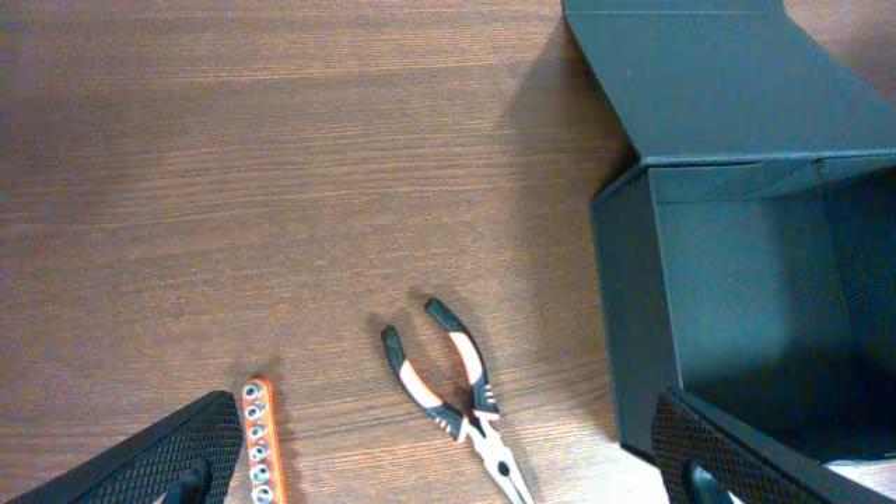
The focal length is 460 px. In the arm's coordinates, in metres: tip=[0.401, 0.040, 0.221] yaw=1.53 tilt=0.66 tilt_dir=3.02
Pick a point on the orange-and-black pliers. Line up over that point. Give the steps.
Orange-and-black pliers: at (465, 426)
Spot straight below the gripper: (426, 366)
Gap right in the picture ≈ 0.026 m
Gap up in the picture ≈ -0.037 m
Picture right, in the arm's axes = (cos(yaw), sin(yaw)) = (cos(1.53), sin(1.53)) = (0.041, 0.999)
Picture up, in the arm's axes = (-sin(yaw), cos(yaw)) = (-0.999, 0.041)
Move = gap right × picture right + gap up × picture up = 0.026 × (0.041, 0.999) + (-0.037) × (-0.999, 0.041) = (0.038, 0.024) m
Goal = tip + move = (0.401, 0.040) + (0.038, 0.024) = (0.439, 0.064) m
Length of the move = √(0.038² + 0.024²) = 0.045 m
Lined up before moving (within 0.02 m)? 0.045 ≥ 0.02, so no
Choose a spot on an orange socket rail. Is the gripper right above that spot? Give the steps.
Orange socket rail: at (266, 466)
Spot straight below the gripper: (426, 366)
Gap right in the picture ≈ -0.102 m
Gap up in the picture ≈ -0.062 m
Picture right, in the arm's axes = (cos(yaw), sin(yaw)) = (cos(1.53), sin(1.53)) = (0.041, 0.999)
Picture up, in the arm's axes = (-sin(yaw), cos(yaw)) = (-0.999, 0.041)
Move = gap right × picture right + gap up × picture up = -0.102 × (0.041, 0.999) + (-0.062) × (-0.999, 0.041) = (0.058, -0.104) m
Goal = tip + move = (0.401, 0.040) + (0.058, -0.104) = (0.459, -0.064) m
Length of the move = √(0.058² + (-0.104)²) = 0.119 m
Lined up (within 0.02 m)? 0.119 ≥ 0.02, so no
